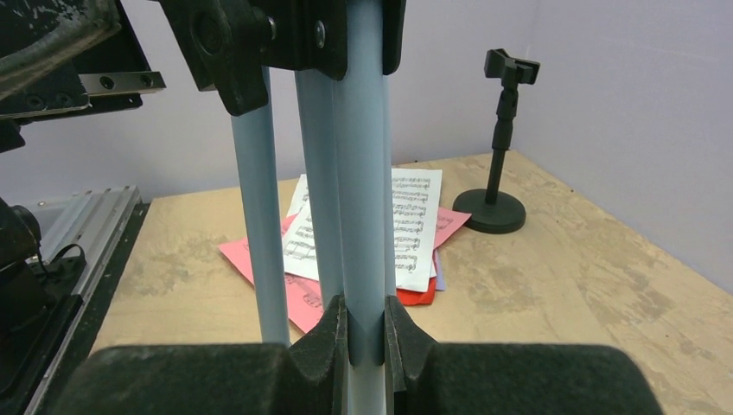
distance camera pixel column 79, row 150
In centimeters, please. It's roughly 60.1 centimeters from the lens.
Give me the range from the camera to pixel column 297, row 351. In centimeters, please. Looks like 8.4 centimeters.
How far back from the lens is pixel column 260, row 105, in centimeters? Estimated at 9.7 centimeters.
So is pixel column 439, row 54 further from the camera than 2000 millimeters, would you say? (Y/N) N
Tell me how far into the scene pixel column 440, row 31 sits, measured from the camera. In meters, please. Roughly 0.654 meters.
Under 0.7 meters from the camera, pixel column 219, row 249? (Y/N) Y
